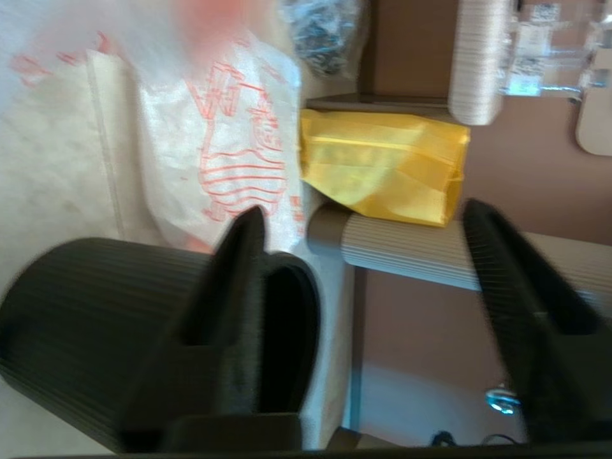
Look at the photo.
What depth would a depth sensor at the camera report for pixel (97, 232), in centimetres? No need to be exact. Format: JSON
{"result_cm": 52}
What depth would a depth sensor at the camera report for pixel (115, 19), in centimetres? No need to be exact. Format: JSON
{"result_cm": 48}
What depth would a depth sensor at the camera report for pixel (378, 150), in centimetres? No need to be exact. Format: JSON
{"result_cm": 84}
